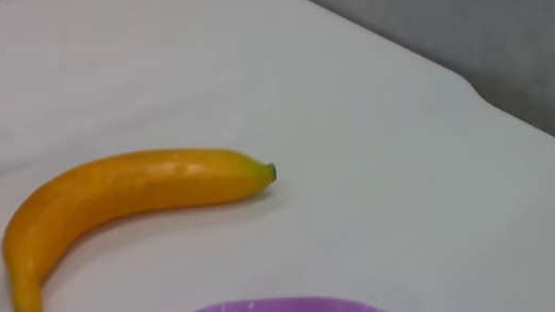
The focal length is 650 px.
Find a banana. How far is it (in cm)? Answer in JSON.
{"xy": [100, 192], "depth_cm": 42.2}
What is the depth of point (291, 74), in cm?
62.6
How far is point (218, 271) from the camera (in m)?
0.408
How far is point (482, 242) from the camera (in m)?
0.448
